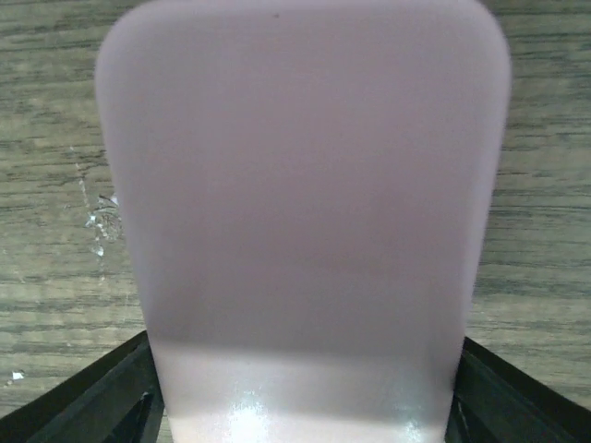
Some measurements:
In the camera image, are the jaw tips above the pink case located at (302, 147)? no
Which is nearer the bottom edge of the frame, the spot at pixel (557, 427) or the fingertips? the spot at pixel (557, 427)
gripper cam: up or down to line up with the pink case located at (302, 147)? up
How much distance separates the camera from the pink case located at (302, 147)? 6.3 centimeters
